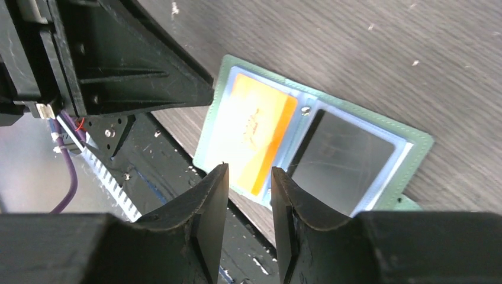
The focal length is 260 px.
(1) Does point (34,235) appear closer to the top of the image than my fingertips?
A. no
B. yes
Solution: A
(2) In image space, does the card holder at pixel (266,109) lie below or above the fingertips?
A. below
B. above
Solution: B
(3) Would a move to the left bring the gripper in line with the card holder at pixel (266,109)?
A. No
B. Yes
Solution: A
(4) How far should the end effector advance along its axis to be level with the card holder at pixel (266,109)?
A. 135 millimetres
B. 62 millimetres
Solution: B
